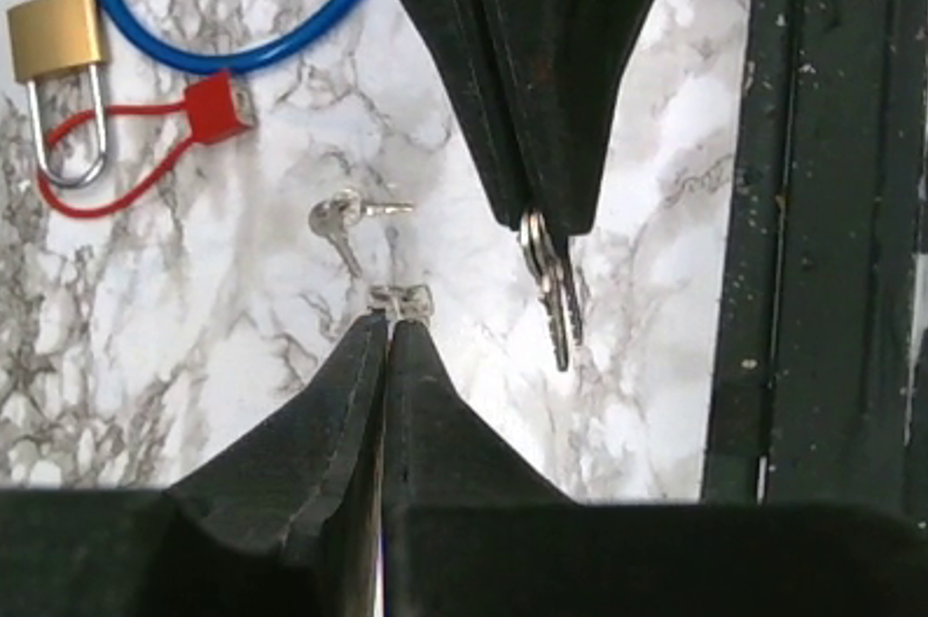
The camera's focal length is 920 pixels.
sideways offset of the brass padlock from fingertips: left 20.8 cm
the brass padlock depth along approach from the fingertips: 34.0 cm
